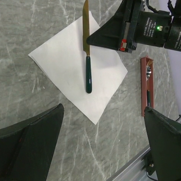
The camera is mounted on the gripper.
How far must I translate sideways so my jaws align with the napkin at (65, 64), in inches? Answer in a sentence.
The TCP must translate sideways to align with the napkin at (65, 64), by 3.6 inches to the left.

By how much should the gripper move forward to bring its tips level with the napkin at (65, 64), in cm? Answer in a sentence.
The forward offset of the napkin at (65, 64) from the gripper's fingertips along the tool axis is 16.2 centimetres.

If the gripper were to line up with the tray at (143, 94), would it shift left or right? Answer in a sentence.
From the hand's current position, the tray at (143, 94) is to the right.

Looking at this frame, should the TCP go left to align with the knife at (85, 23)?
Yes.

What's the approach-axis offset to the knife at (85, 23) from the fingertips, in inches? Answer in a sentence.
The forward distance from the fingertips along the gripper's pointing direction to the knife at (85, 23) is 10.6 inches.

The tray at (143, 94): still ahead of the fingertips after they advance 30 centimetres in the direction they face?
No.

